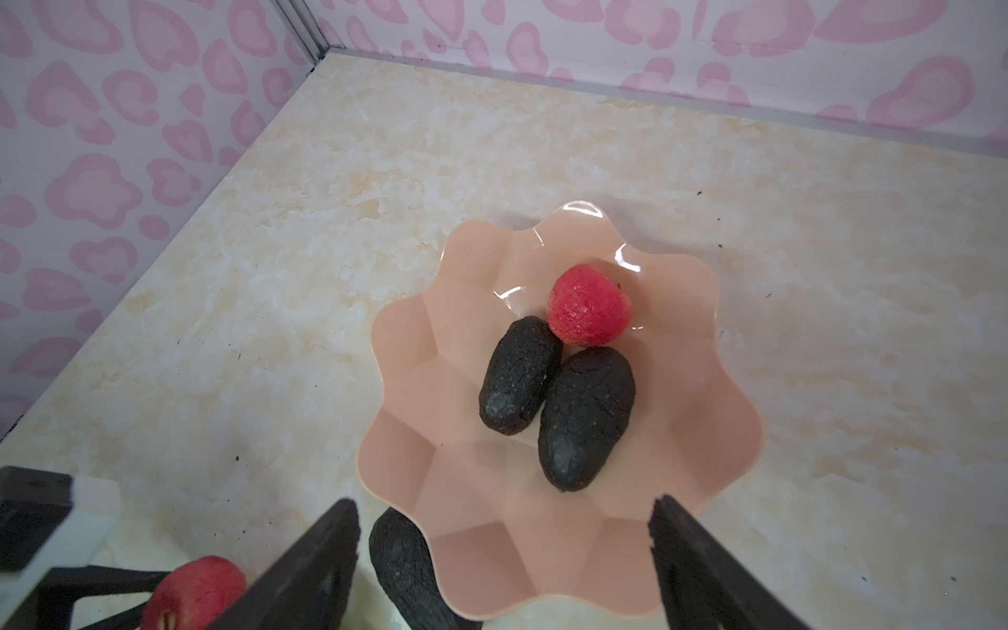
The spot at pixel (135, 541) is 0 cm above the table.
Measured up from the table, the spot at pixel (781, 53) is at 3 cm.
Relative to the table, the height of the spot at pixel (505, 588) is 5 cm.
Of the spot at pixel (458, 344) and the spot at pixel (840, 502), the spot at pixel (458, 344) is higher.
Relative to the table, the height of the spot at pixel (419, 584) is 5 cm.
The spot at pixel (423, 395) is 3 cm above the table.
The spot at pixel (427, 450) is 3 cm above the table.
